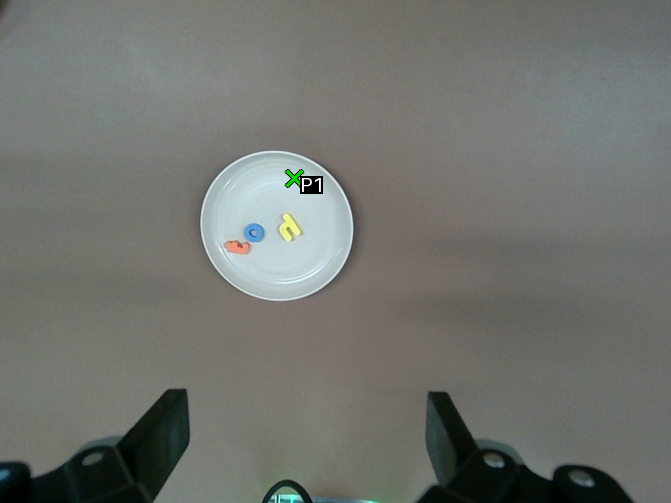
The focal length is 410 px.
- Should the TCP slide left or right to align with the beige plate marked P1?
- Left
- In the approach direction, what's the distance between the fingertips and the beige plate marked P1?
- 0.380 m
